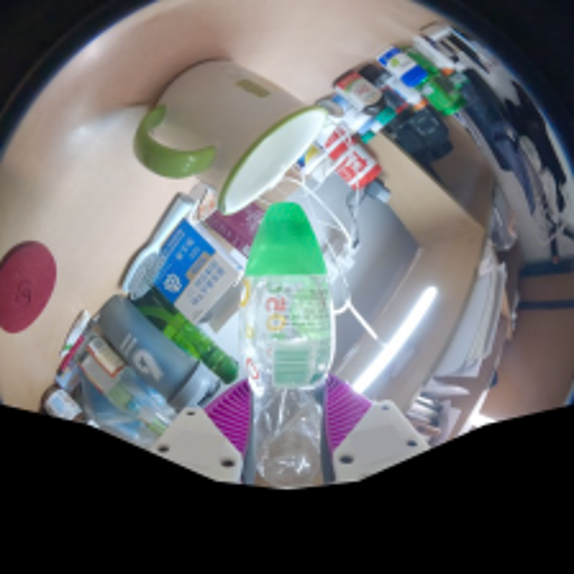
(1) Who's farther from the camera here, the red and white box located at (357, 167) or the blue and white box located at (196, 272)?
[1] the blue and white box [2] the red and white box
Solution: 2
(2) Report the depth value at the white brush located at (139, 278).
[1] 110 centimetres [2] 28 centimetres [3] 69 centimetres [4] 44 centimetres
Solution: 2
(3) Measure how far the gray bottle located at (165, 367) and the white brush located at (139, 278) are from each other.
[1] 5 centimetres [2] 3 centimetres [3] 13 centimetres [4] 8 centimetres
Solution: 3
